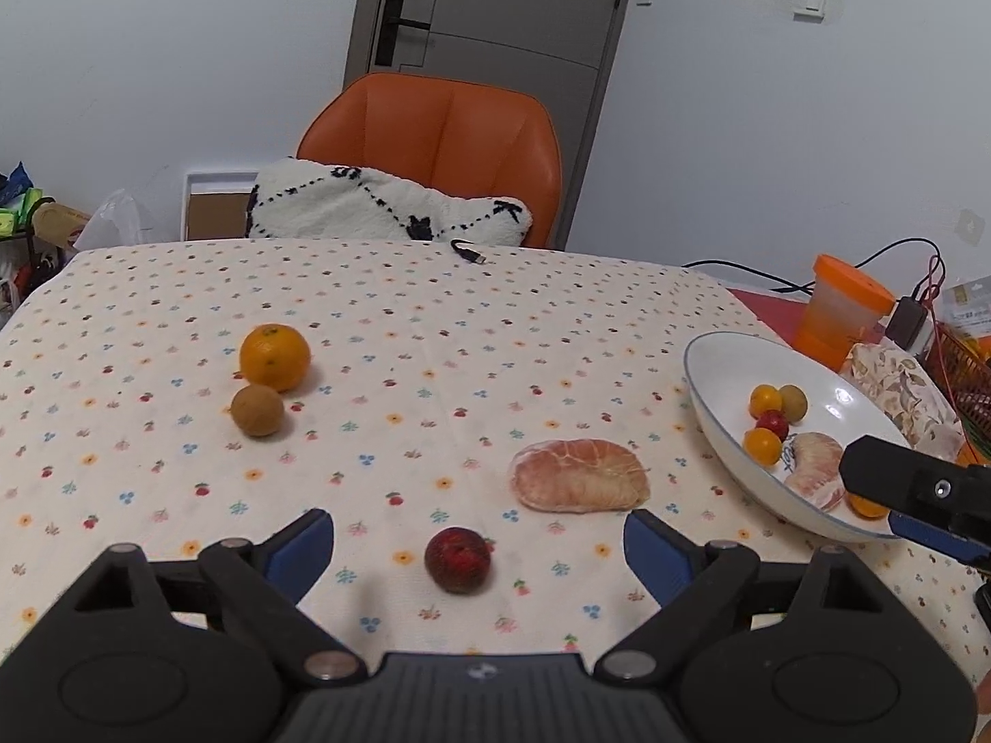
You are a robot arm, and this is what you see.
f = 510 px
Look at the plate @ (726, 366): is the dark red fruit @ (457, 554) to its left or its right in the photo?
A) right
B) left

B)

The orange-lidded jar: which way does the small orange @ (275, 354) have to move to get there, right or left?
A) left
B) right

B)

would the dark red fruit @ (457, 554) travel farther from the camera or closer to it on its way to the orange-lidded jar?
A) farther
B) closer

A)

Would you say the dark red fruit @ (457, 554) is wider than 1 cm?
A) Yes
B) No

A)

